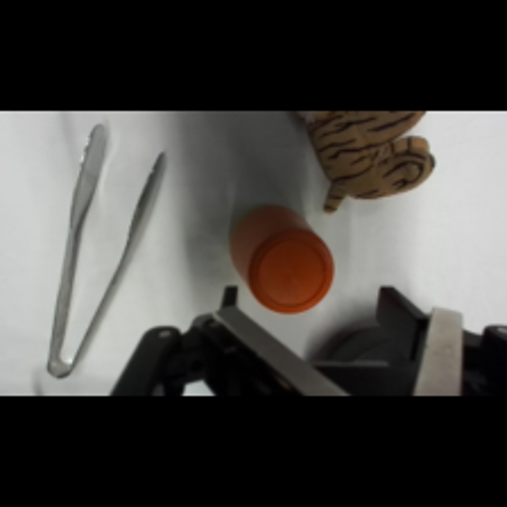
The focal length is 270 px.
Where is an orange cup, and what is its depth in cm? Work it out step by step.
Pixel: (281, 261)
Endpoints: (250, 287), (312, 234)
Size in pixels = √((312 - 250)² + (287 - 234)²) = 82 px
Actual size ≈ 5.5 cm
Distance from the camera = focal length × actual size / size in pixels = 270 × 5.5 / 82 = 18.1 cm
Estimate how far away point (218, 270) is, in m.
0.275
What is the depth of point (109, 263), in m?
0.261
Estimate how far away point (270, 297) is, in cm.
18.9
